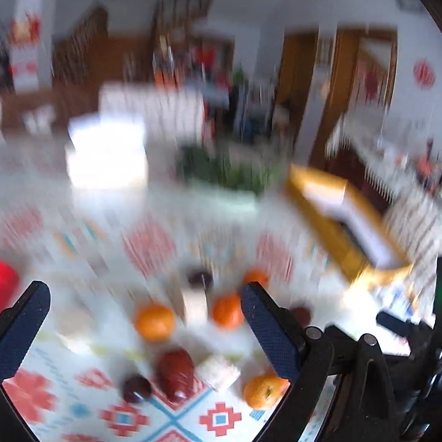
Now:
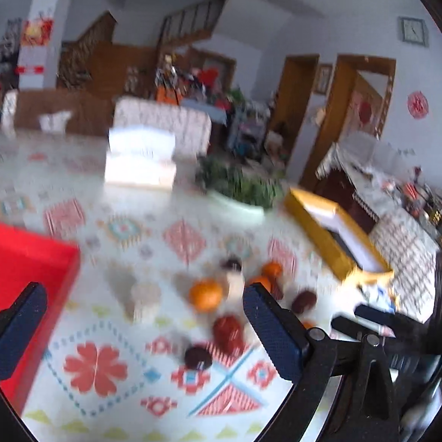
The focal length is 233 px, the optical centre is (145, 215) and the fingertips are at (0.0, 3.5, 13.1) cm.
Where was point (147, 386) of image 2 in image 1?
[74, 421]
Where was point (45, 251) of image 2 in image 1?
out of view
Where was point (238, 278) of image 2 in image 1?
[200, 295]
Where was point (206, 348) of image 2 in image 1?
[149, 385]
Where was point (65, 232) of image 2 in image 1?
[19, 246]
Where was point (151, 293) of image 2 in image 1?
[93, 314]
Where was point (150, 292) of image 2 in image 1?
[92, 314]
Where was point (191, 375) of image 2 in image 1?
[126, 415]
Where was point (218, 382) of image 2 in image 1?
[158, 425]
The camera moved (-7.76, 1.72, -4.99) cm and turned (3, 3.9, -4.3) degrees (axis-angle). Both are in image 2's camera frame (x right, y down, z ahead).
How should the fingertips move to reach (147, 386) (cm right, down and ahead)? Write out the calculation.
In image 1: (74, 421)
Lens distortion: too large to triangulate
Depth ≈ 16.0 cm
Right of the camera ≈ 0.1 cm
Down from the camera ≈ 14.6 cm
Offset = (right, down, depth) - fingertips = (0.1, 14.6, 16.0) - (0.0, 3.5, 13.1) = (0.1, 11.1, 2.9) cm
Between the fingers? no
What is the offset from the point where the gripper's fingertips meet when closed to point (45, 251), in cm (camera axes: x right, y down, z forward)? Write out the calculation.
In image 1: out of view, so can't triangulate
Depth ≈ 24.8 cm
Right of the camera ≈ -11.5 cm
Down from the camera ≈ 4.1 cm
Offset = (right, down, depth) - fingertips = (-11.5, 4.1, 24.8) - (0.0, 3.5, 13.1) = (-11.5, 0.6, 11.7) cm
Between the fingers? no
